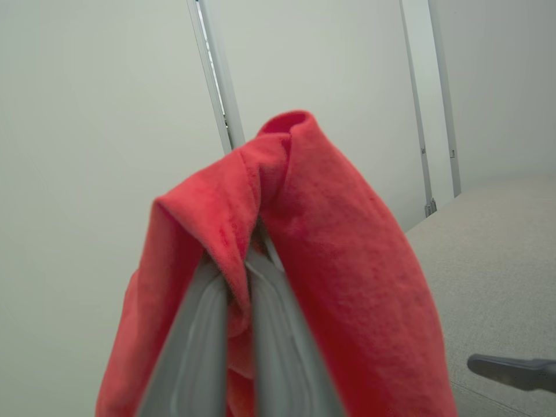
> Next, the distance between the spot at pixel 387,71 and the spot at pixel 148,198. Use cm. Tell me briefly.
I get 111.0 cm.
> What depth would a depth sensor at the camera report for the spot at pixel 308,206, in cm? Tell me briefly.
It's roughly 9.4 cm from the lens.
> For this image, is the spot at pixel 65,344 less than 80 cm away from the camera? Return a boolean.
True
